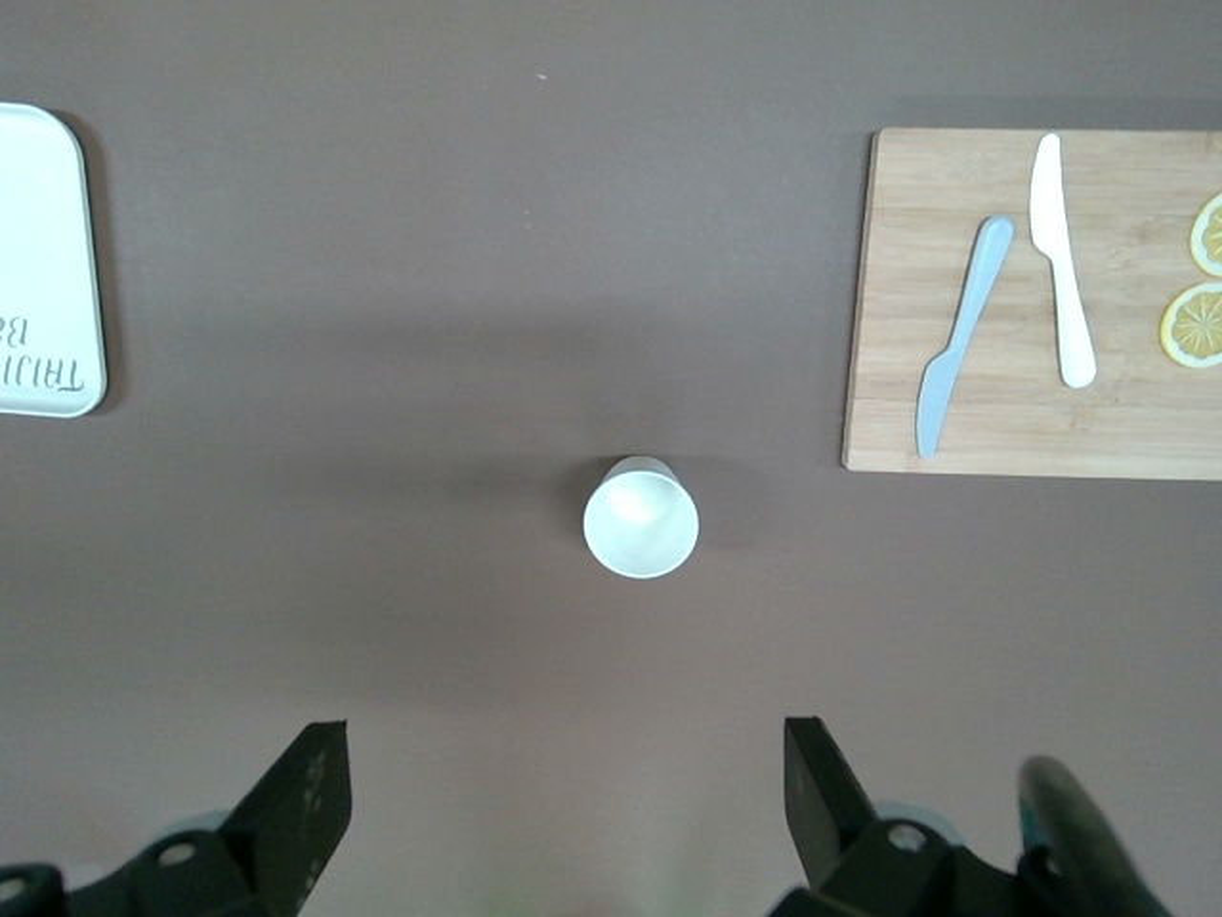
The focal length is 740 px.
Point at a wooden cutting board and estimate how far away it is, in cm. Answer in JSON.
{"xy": [1043, 300], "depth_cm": 51.7}
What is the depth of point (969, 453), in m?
0.544
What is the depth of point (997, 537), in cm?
57.2
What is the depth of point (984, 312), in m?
0.520
